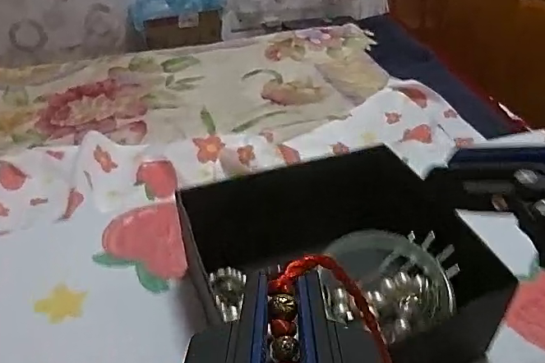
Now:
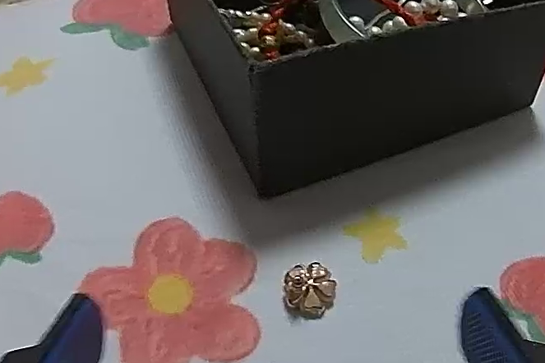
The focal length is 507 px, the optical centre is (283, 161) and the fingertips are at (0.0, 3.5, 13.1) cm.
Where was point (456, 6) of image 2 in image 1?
[424, 283]
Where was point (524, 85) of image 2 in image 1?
[475, 347]
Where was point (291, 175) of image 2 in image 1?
out of view
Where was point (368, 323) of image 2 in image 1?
out of view
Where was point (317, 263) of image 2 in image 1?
out of view
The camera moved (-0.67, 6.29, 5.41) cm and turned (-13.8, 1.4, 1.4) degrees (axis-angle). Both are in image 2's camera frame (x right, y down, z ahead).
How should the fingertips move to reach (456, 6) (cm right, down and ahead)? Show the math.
Same point in image 1: (424, 283)
Lens distortion: too large to triangulate
Estimated depth ≈ 19.1 cm
Right of the camera ≈ 7.1 cm
Down from the camera ≈ -6.3 cm
From the fingertips = (right, down, depth) - fingertips = (7.1, -6.3, 19.1) - (0.0, 3.5, 13.1) = (7.1, -9.8, 6.0) cm
If I closed now, would that point be between the fingertips? no
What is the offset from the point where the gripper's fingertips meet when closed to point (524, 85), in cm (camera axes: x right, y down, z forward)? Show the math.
Same point in image 1: (475, 347)
Lens distortion: too large to triangulate
Estimated depth ≈ 18.7 cm
Right of the camera ≈ 9.8 cm
Down from the camera ≈ -3.1 cm
From the fingertips = (right, down, depth) - fingertips = (9.8, -3.1, 18.7) - (0.0, 3.5, 13.1) = (9.8, -6.6, 5.6) cm
If I closed now, would that point be between the fingertips? no
